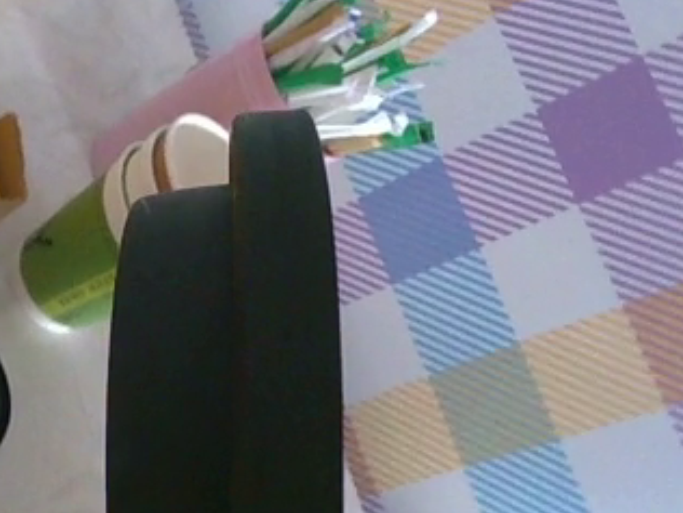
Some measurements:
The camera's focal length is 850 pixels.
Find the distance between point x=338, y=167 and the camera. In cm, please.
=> 82.0
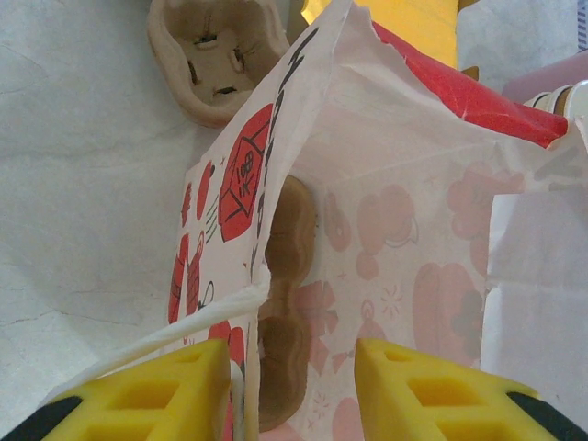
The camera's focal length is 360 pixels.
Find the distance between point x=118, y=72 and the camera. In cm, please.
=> 29.3
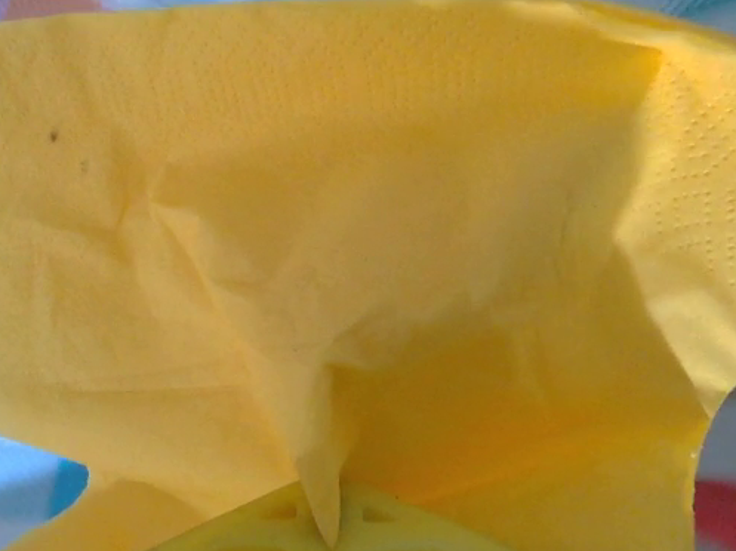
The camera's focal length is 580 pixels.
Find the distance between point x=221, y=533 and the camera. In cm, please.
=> 7.0
